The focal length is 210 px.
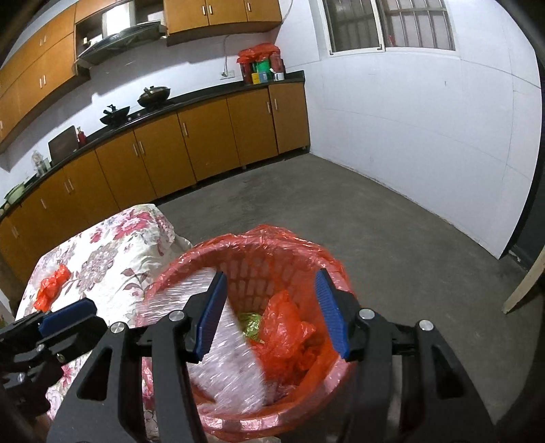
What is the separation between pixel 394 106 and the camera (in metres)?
1.010

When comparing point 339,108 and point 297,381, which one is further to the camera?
point 339,108

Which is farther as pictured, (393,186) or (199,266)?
(393,186)

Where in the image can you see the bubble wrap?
(232, 368)

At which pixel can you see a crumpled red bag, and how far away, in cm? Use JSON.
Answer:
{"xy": [286, 327], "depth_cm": 26.9}

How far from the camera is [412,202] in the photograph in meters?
1.168

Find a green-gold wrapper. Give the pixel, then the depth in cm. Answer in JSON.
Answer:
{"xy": [250, 324], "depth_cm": 37.7}

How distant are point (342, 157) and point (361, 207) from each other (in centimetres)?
66.2

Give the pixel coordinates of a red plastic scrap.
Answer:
[51,285]

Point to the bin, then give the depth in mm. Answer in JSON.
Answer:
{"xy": [259, 239], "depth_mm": 332}

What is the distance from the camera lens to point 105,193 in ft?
4.462

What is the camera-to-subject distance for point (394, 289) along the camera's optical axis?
0.724 metres

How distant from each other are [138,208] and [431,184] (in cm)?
144.0

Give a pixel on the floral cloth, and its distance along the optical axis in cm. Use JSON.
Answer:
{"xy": [112, 252], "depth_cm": 35.9}

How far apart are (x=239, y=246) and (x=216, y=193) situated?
1409mm

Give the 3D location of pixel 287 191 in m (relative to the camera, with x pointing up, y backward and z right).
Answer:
(0.221, -1.520, 0.112)

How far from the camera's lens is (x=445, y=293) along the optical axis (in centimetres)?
62.4

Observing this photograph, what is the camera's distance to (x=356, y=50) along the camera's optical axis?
102.0 cm

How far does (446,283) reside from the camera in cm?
66.3

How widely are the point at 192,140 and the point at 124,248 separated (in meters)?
1.424

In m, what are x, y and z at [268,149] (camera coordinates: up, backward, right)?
(0.675, -1.886, -0.032)

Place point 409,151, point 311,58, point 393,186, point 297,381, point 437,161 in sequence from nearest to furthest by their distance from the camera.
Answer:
1. point 297,381
2. point 437,161
3. point 409,151
4. point 393,186
5. point 311,58

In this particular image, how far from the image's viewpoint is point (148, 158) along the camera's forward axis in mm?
1435
